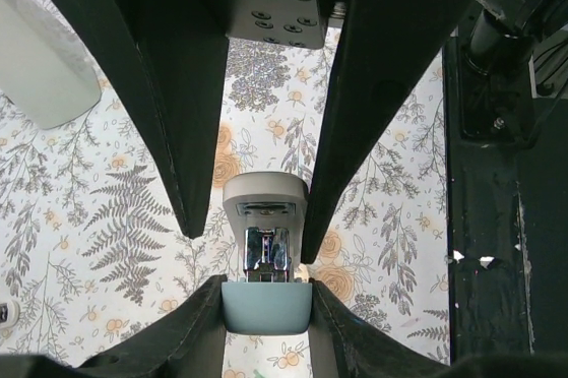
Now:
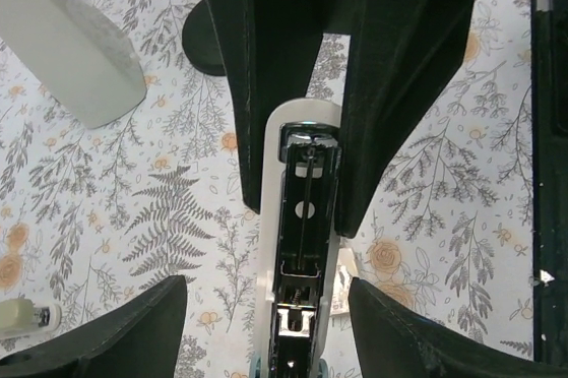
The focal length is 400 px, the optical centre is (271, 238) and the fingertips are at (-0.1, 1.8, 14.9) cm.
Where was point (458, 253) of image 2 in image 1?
[388, 238]
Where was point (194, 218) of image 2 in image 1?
[152, 214]
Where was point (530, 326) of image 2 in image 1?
[446, 297]
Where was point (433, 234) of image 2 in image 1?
[367, 222]
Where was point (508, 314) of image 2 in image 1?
[429, 287]
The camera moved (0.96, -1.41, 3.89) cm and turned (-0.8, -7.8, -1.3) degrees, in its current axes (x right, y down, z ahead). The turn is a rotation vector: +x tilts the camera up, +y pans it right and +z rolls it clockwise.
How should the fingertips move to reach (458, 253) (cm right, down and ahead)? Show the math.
In image 1: (388, 238)
Lens distortion: small
Without the rotation = (388, 238) rotated by (0.8, 7.8, 1.3) degrees = (450, 236)
Parallax in y = 236 - 253 = -17 px
Pixels from centre = 236 - 238 = -2 px
Depth = (focal length × move down - pixels from centre × move ahead) / parallax = (400 × (-1.41) - (-2) × 3.89) / (-17) = (-564 - (-7.78)) / (-17) = -556.22 / (-17) = 32.7 cm
Right of the camera = (x - centre x) × depth / focal length = (458 - 271) × 32.7 / 400 = 15.3 cm
Down from the camera = (y - centre y) × depth / focal length = (253 - 238) × 32.7 / 400 = 1.2 cm
Offset = (right, down, depth) - fingertips = (15.3, 1.2, 32.7) - (-0.1, 1.8, 14.9) = (15.4, -0.6, 17.8) cm
Between the fingers? no
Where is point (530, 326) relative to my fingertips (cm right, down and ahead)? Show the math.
In image 1: (446, 297)
Lens distortion: small
Without the rotation = (446, 297) rotated by (0.8, 7.8, 1.3) degrees = (513, 300)
Parallax in y = 300 - 326 = -26 px
Pixels from centre = 300 - 238 = 62 px
Depth = (focal length × move down - pixels from centre × move ahead) / parallax = (400 × (-1.41) - 62 × 3.89) / (-26) = (-564 - 241.18) / (-26) = -805.18 / (-26) = 31.0 cm
Right of the camera ≈ 20.4 cm
Down from the camera ≈ 6.9 cm
Offset = (right, down, depth) - fingertips = (20.4, 6.9, 31.0) - (-0.1, 1.8, 14.9) = (20.5, 5.1, 16.1) cm
Between the fingers? no
